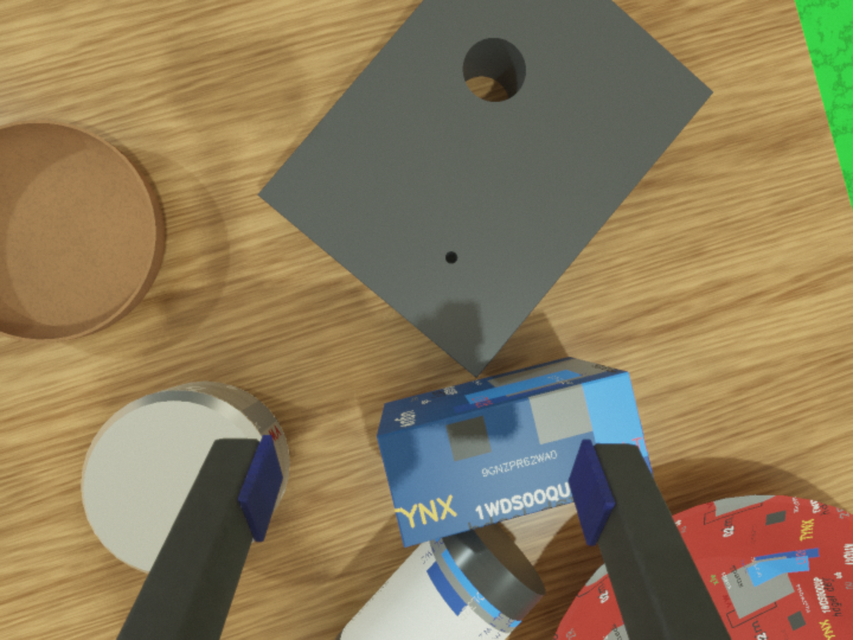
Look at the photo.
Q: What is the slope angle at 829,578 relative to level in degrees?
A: 32
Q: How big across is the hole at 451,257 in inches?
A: 0.2
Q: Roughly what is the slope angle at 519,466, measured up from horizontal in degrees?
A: 0
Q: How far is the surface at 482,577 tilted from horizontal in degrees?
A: 20
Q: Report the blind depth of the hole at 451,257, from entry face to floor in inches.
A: 0.4
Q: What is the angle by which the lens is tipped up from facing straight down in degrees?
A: 3
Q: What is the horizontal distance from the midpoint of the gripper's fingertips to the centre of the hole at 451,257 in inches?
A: 2.6
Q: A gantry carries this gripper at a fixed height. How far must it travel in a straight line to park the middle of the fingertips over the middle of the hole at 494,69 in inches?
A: 6.0
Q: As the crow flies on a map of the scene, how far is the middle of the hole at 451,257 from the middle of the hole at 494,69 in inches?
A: 3.5
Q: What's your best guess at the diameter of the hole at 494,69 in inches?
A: 1.2
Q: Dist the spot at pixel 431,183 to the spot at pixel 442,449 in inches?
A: 4.6
